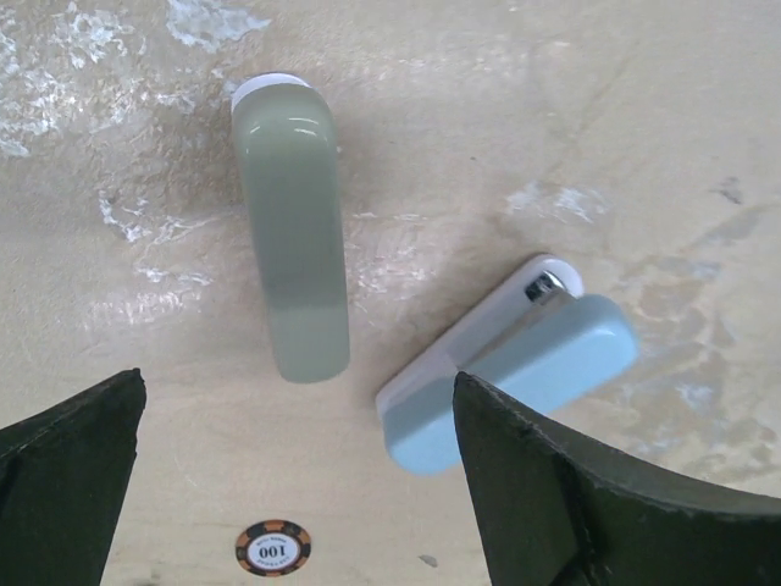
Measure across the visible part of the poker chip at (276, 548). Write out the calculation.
Physical span ≈ 4.0 cm
Edges: (236, 548), (310, 548)
Apparent span = 310 - 236 = 74 px
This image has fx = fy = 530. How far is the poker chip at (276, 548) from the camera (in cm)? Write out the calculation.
Depth = focal length * physical span / apparent span = 530 * 4.0 / 74 = 28.6 cm
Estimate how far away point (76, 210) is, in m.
0.196
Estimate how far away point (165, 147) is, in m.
0.190
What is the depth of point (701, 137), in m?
0.209
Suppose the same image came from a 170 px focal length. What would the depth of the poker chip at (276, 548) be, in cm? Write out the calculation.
Depth = focal length * physical span / apparent span = 170 * 4.0 / 74 = 9.2 cm
